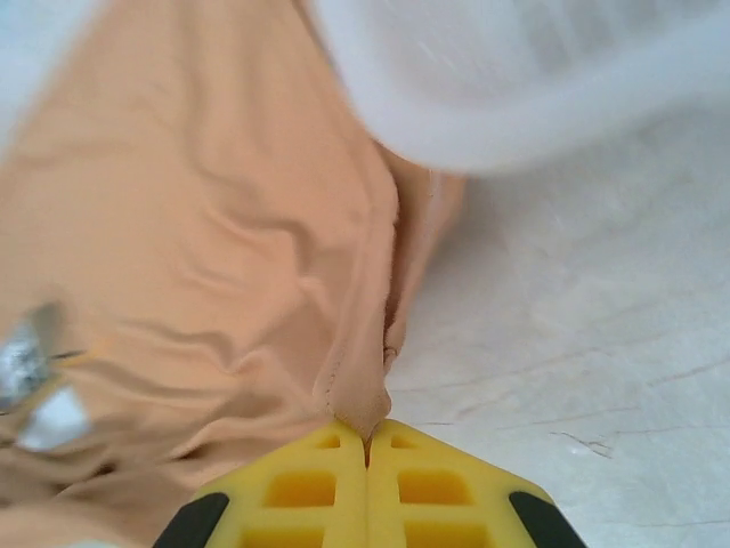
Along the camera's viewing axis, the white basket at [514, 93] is 18.9cm out.
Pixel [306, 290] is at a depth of 23.0cm.
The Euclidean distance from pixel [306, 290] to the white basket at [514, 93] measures 13.3cm.
